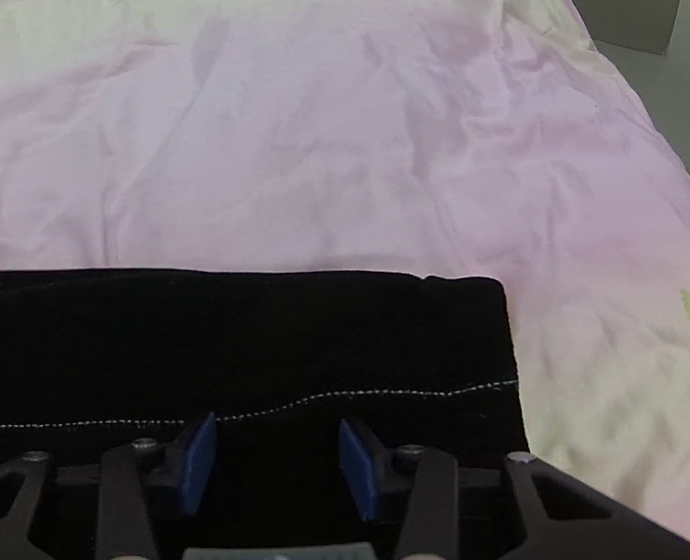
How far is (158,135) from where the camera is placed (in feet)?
0.850

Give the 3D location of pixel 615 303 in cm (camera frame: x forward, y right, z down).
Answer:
(22.2, 13.6, 1.0)

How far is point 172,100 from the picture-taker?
0.915ft

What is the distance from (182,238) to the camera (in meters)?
0.218

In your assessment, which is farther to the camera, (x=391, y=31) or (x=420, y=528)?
(x=391, y=31)

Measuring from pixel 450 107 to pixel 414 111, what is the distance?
0.105 feet

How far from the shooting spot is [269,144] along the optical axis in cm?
24.9

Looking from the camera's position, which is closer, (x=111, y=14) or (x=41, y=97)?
(x=41, y=97)

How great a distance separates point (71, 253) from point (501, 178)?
23.1cm

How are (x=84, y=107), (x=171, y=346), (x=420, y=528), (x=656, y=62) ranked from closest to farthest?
1. (x=420, y=528)
2. (x=171, y=346)
3. (x=84, y=107)
4. (x=656, y=62)

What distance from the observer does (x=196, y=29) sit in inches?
13.28

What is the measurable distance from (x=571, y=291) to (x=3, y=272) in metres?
0.272

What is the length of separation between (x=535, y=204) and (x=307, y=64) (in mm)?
156

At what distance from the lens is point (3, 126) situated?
0.263m

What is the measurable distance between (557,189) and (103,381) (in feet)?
0.818

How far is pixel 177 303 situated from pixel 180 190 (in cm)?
7.9

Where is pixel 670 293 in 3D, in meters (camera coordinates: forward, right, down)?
(0.220, 0.173, 0.005)

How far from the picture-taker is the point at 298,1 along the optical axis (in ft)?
1.151

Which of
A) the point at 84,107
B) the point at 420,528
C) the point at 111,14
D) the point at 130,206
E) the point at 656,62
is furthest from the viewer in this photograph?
the point at 656,62

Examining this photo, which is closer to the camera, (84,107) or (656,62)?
(84,107)

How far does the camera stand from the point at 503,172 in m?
0.271

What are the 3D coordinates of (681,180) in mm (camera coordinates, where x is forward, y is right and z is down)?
(276, 232, -70)

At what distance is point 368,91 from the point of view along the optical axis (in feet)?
0.901
